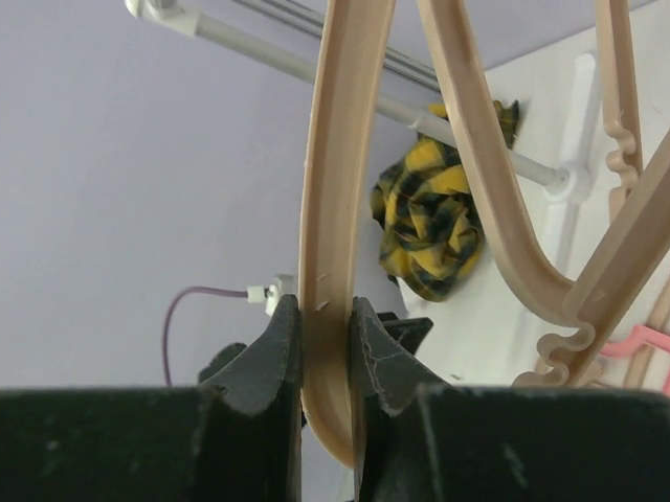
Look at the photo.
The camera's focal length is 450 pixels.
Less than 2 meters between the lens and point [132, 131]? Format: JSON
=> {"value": true}
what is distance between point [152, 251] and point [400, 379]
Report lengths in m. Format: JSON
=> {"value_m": 0.78}
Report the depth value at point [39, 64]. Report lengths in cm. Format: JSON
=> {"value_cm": 70}
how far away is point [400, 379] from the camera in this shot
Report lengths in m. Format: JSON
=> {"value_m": 0.08}
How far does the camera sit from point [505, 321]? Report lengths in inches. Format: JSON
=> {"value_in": 26}
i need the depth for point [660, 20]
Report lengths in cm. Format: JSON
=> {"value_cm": 55}
